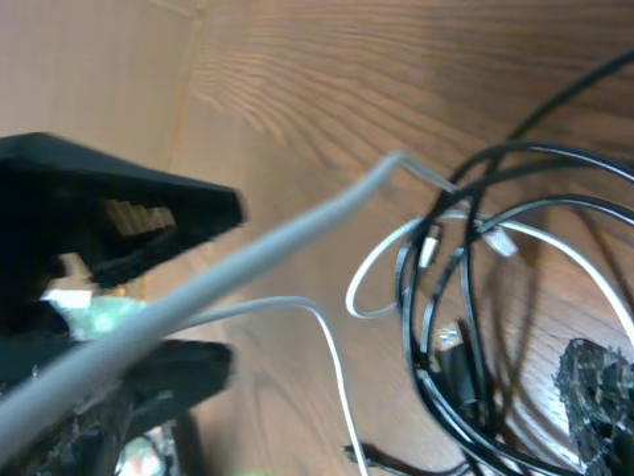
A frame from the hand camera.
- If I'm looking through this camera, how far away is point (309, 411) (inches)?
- 12.8 inches.
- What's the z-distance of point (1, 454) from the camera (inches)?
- 2.5 inches.
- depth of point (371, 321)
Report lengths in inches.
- 10.8 inches.
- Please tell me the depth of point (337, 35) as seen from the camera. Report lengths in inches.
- 13.9 inches.
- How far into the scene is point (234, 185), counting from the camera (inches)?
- 20.8 inches.
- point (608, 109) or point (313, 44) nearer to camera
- Point (608, 109).
